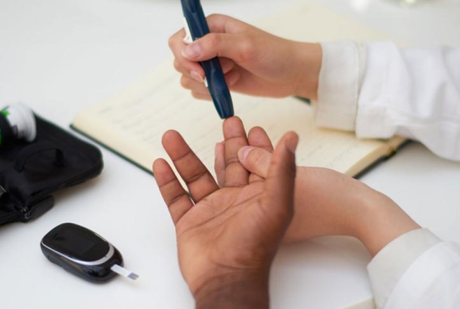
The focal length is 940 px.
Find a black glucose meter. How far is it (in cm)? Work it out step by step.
Location: (83, 253)
Edges: (45, 236), (137, 278)
Size in the image = √((137 - 45)² + (278 - 236)²) = 101 px
Physical size ≈ 9.0 cm
Distance = focal length · physical size / size in the image = 940 · 9.0 / 101 = 83.8 cm
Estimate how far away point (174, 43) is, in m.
0.97
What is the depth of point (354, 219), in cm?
86.2
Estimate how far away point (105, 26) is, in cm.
120.6
